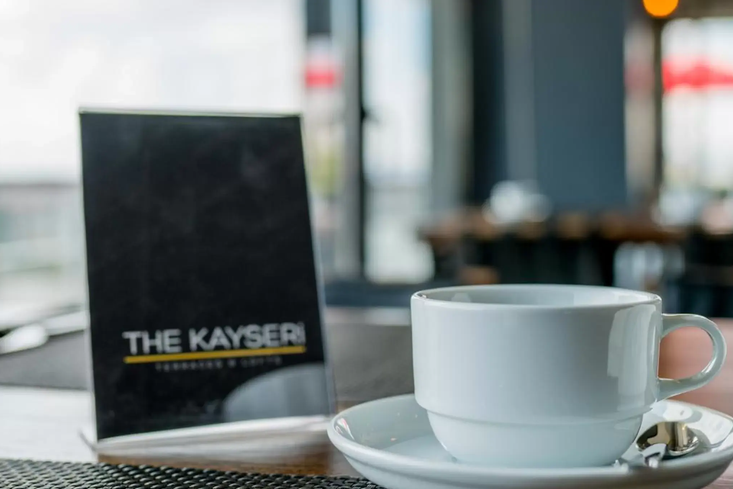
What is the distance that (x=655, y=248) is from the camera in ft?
21.7

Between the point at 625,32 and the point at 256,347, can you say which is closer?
the point at 256,347

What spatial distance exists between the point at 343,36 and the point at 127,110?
3051 millimetres

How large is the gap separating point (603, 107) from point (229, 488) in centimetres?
515

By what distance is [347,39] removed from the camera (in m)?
3.58

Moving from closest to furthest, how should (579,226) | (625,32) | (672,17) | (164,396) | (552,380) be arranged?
(552,380) → (164,396) → (579,226) → (625,32) → (672,17)

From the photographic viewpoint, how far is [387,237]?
4247mm

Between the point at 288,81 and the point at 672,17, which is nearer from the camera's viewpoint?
the point at 288,81

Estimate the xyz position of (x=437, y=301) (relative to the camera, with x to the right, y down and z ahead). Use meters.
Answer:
(0.03, 0.03, 0.41)

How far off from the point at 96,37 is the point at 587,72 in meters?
2.92

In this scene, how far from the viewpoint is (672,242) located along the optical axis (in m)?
3.54

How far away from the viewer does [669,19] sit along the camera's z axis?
31.4ft

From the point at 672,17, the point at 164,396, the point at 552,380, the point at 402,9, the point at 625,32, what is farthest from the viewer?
the point at 672,17

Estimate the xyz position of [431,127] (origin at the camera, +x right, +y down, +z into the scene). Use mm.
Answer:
(365, -652, 5021)

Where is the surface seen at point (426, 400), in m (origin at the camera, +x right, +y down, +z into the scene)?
(0.03, 0.07, 0.43)

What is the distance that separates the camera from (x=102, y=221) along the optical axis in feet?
1.94

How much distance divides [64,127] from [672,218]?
12.3 ft

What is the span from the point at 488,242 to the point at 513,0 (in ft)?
9.21

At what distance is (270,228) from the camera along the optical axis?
0.64 m

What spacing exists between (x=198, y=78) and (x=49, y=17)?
0.64m

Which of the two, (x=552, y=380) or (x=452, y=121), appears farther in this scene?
(x=452, y=121)

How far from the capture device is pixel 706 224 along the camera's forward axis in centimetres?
413

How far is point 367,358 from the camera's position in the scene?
0.88m
